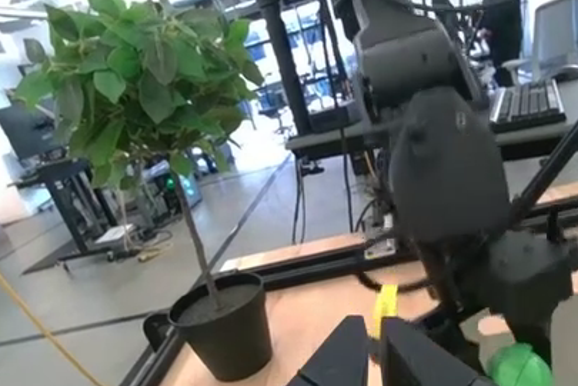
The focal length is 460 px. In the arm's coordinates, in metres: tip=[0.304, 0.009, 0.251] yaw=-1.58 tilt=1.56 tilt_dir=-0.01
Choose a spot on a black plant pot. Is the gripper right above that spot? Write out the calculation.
Black plant pot: at (226, 332)
Where the gripper would land: below the image
Error right in the image ≈ -0.179 m
Error up in the image ≈ 0.360 m
Image right, in the arm's axes = (cos(yaw), sin(yaw)) = (cos(-1.58), sin(-1.58)) = (-0.009, -1.000)
Image up, in the arm's axes = (-sin(yaw), cos(yaw)) = (1.000, -0.009)
Move = error right · image right + error up · image up = -0.179 · (-0.009, -1.000) + 0.360 · (1.000, -0.009) = (0.362, 0.176) m
Goal = tip + move = (0.304, 0.009) + (0.362, 0.176) = (0.666, 0.185) m
Distance to move = √(0.362² + 0.176²) = 0.403 m
Lined up (within 0.02 m)? 0.403 ≥ 0.02, so no
